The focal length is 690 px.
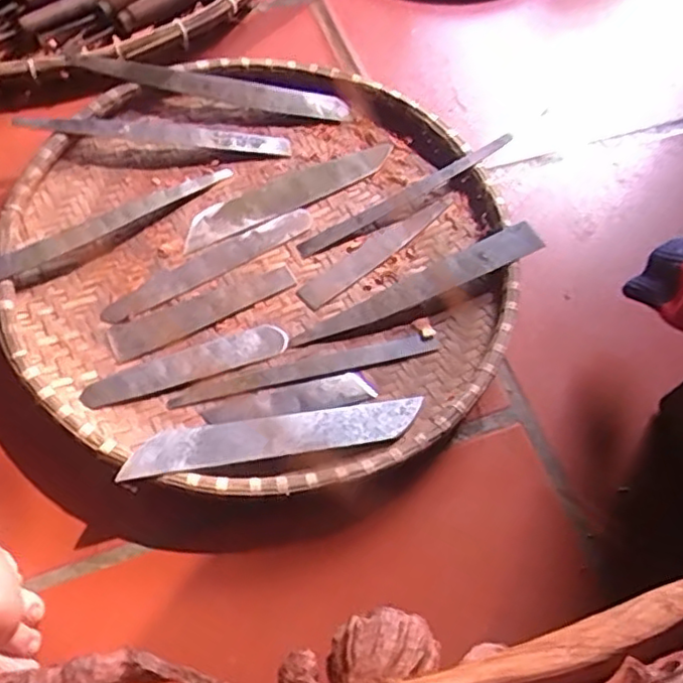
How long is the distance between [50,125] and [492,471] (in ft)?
1.26

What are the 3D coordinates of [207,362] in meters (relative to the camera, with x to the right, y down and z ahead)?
(-0.087, 0.013, 0.443)

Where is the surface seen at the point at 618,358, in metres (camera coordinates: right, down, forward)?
(0.187, 0.011, 0.465)

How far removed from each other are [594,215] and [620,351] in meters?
0.12

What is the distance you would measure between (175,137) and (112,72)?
2.64 inches

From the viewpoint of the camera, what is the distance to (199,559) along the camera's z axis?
39.8cm

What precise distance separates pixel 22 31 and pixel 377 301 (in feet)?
1.14

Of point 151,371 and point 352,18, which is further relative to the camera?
point 352,18

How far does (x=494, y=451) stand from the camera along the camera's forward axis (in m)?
0.43

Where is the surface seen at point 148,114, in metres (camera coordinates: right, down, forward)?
(-0.145, -0.171, 0.517)

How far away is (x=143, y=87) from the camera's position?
50.9cm

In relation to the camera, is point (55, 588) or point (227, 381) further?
point (227, 381)

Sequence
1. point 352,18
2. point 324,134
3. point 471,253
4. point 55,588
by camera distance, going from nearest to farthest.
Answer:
point 55,588
point 471,253
point 324,134
point 352,18

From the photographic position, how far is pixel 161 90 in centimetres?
51.1

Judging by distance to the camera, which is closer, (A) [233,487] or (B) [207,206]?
(A) [233,487]

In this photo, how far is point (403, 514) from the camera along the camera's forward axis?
0.42m

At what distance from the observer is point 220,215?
49.4 cm

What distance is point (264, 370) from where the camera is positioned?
1.467 ft

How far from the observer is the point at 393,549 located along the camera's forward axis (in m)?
0.41

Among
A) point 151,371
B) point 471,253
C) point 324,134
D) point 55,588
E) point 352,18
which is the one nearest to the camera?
point 55,588

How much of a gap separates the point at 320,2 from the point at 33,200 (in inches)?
11.74

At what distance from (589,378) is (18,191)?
40.4cm

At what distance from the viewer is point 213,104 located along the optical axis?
0.52 metres
